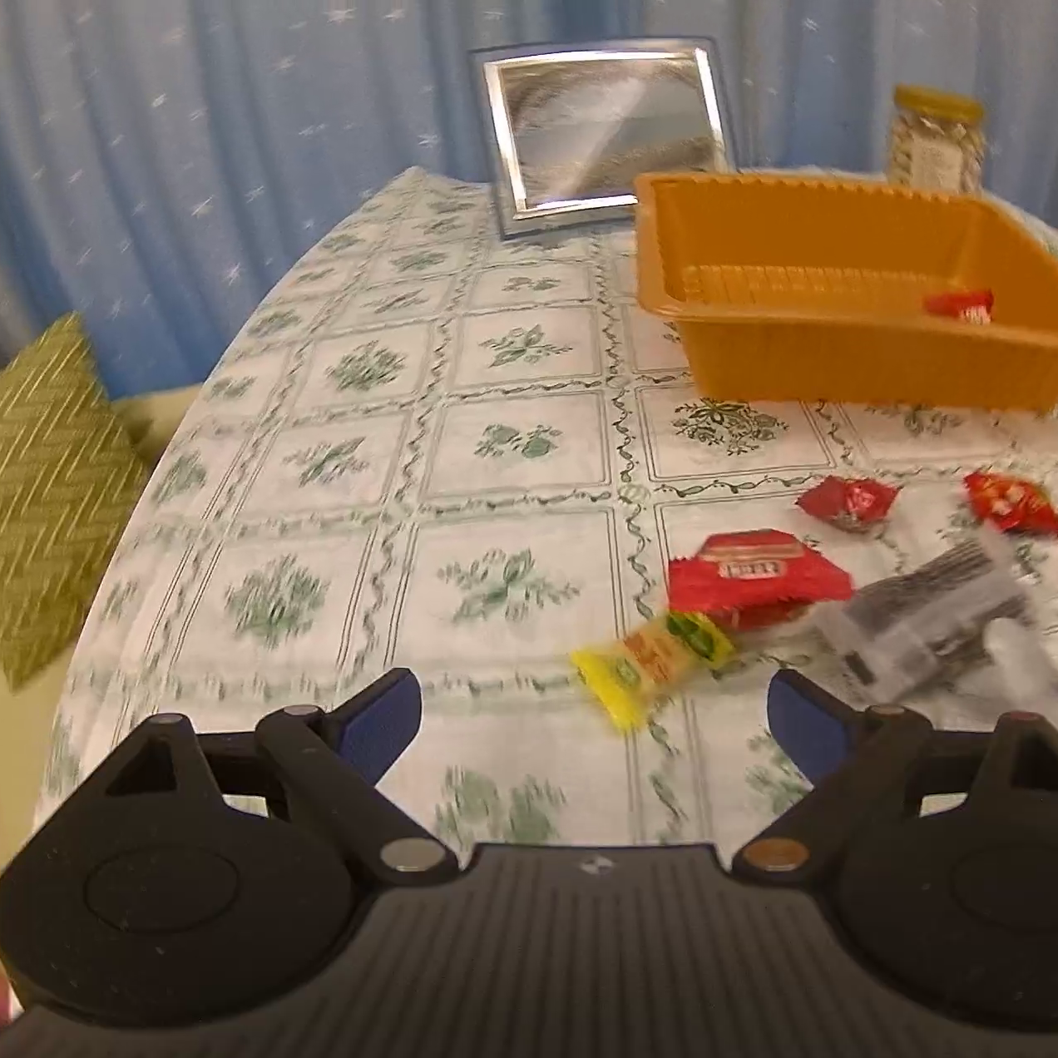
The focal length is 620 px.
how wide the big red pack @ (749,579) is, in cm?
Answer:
Approximately 2.7 cm.
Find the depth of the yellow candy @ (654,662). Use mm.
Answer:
Roughly 188 mm from the viewpoint.
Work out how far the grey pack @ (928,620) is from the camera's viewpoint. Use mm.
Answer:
Roughly 175 mm from the viewpoint.
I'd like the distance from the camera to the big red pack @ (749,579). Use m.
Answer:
Somewhere near 0.168 m.
